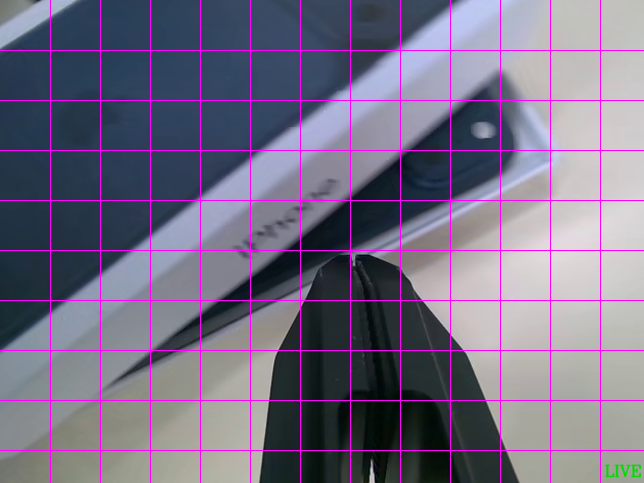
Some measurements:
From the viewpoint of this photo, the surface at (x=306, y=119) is 93 millimetres away.
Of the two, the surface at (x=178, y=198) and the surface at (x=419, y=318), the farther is the surface at (x=178, y=198).
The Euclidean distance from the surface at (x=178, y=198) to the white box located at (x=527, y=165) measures 109 millimetres.
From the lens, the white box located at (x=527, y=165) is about 132 millimetres away.
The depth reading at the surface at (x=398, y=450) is 63 millimetres.
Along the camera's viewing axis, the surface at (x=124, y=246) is 90 millimetres out.
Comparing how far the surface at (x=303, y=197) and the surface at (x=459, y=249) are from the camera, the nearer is the surface at (x=303, y=197).
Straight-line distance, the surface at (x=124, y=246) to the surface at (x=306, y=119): 51 millimetres.
